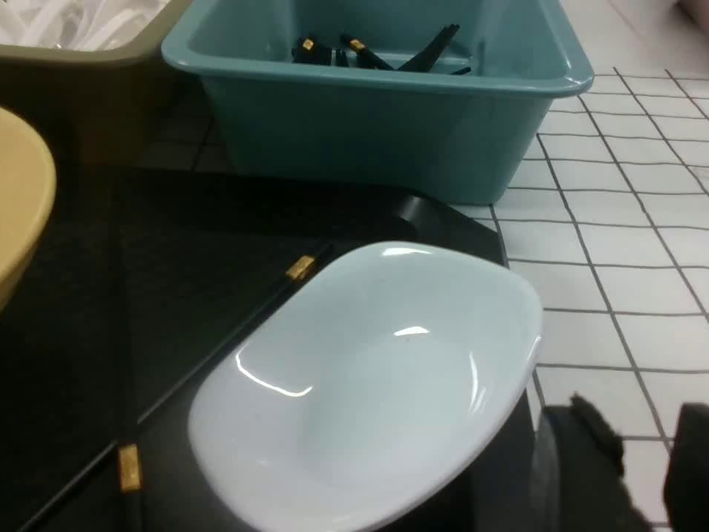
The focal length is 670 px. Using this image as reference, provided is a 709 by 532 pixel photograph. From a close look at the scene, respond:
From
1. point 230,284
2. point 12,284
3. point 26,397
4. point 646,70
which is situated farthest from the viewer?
point 646,70

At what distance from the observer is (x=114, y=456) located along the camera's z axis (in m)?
0.257

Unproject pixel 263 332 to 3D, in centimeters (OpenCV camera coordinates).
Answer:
(-3.8, 2.8, 28.2)

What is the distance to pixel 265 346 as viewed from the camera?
0.277m

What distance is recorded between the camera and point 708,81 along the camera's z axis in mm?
574

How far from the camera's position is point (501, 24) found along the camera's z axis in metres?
0.544

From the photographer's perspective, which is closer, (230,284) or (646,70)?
(230,284)

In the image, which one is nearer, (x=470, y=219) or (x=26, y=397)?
(x=26, y=397)

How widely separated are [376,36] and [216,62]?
315mm

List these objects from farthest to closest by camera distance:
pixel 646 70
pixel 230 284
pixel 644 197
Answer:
pixel 646 70 → pixel 644 197 → pixel 230 284

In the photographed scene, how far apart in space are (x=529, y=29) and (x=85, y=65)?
0.932ft

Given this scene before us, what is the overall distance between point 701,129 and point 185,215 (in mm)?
382

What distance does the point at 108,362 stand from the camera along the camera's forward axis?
29.7cm

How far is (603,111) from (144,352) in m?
0.395

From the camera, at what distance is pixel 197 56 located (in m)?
0.337

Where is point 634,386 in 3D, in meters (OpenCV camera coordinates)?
(0.123, 0.053, 0.290)

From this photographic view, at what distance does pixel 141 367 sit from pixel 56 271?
0.290ft

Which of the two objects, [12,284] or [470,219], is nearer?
[12,284]

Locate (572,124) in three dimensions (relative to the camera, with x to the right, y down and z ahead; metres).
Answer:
(0.164, -0.107, 0.501)

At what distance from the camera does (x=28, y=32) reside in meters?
0.476

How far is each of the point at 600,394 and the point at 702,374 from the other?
5.2 cm

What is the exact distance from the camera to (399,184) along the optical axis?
15.52 inches

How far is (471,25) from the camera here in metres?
0.592
